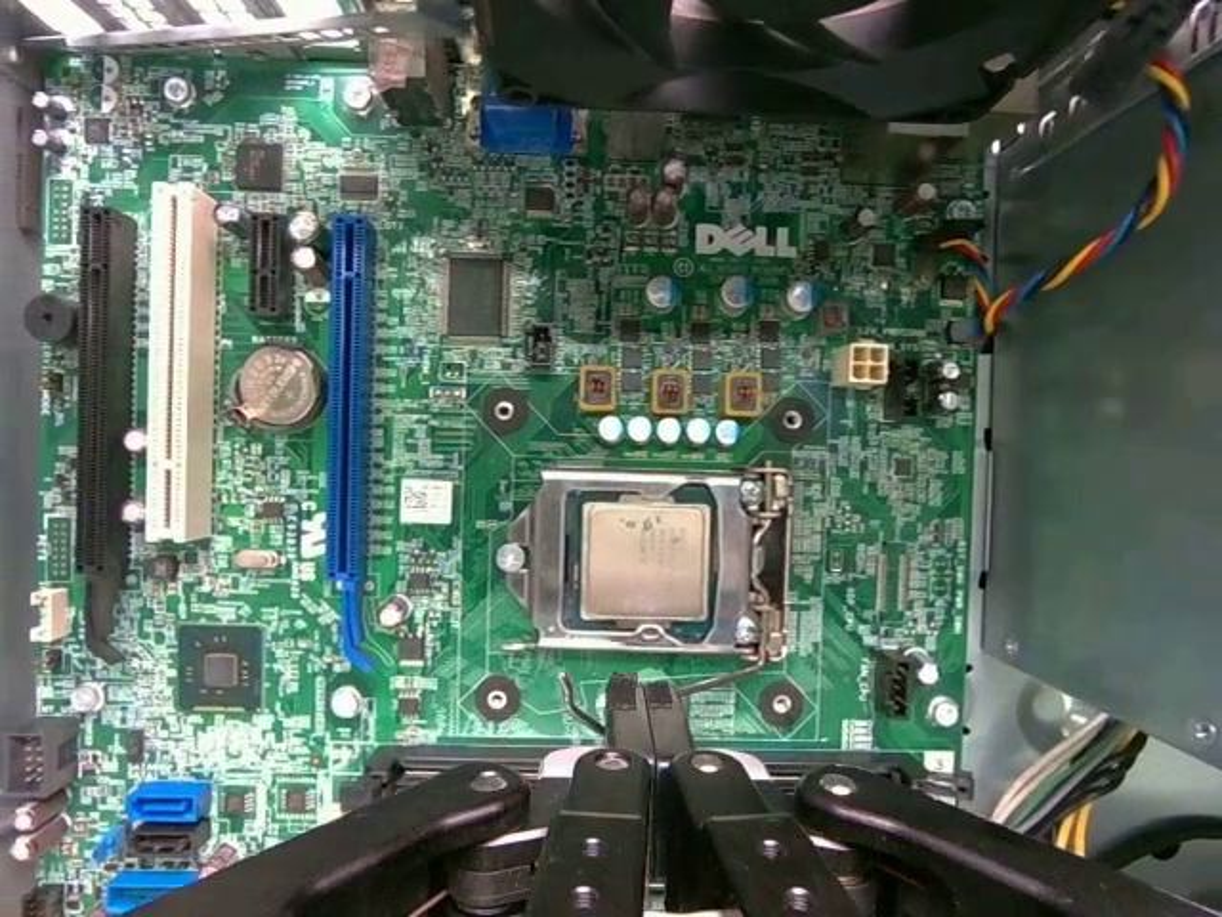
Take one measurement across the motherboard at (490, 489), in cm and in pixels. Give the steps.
Physical size ≈ 24.4 cm
Opposite edges: (42, 483), (970, 496)
Size in the image = √((970 - 42)² + (496 - 483)²) = 928 px
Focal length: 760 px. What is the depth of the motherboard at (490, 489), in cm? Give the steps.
Distance = focal length × physical size / size in the image = 760 × 24.4 / 928 = 20.0 cm
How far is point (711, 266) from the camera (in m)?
0.199
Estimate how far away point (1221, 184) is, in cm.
13.6
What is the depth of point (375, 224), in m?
0.196
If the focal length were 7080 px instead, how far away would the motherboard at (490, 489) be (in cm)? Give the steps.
Distance = focal length × physical size / size in the image = 7080 × 24.4 / 928 = 186.2 cm
